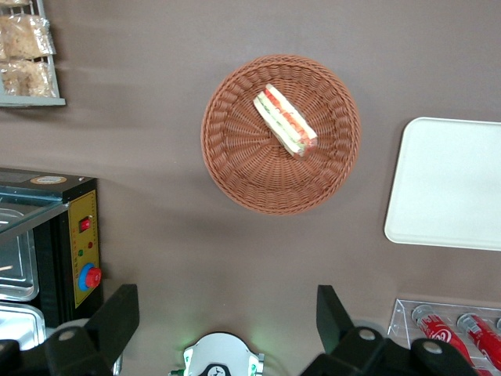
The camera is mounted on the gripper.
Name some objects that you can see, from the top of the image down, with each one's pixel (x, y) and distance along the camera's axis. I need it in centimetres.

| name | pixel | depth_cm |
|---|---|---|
| bagged bread | [25, 36] | 53.9 |
| bagged bread | [19, 77] | 55.2 |
| wrapped sandwich | [294, 133] | 49.1 |
| round brown wicker basket | [241, 155] | 61.6 |
| white rectangular tray | [446, 191] | 62.6 |
| black and yellow oven | [50, 269] | 56.0 |
| clear plastic bin | [19, 281] | 60.0 |
| clear plastic bin | [23, 323] | 61.7 |
| red soda can | [434, 327] | 65.1 |
| clear plastic bin | [402, 329] | 72.0 |
| red soda can | [488, 342] | 63.6 |

